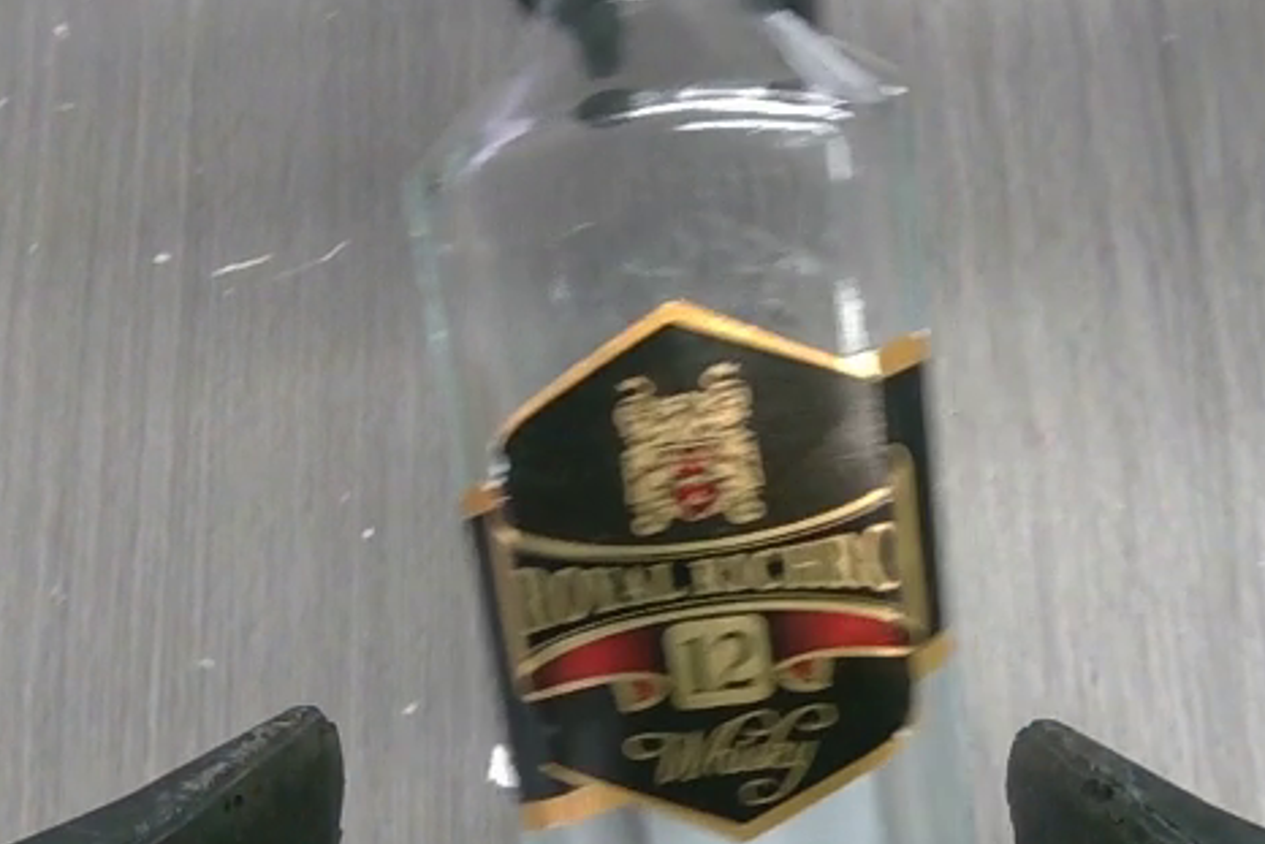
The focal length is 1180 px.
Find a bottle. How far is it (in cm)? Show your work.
Pixel: (663, 196)
Edges: (484, 617), (940, 576)
Size in the image = sqrt((940 - 484)^2 + (617 - 576)^2) = 458 px
True size: about 6.1 cm
Depth = focal length * true size / size in the image = 1180 * 6.1 / 458 = 15.7 cm
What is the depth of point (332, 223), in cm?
30.5
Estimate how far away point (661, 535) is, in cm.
15.0
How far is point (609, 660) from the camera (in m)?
0.15
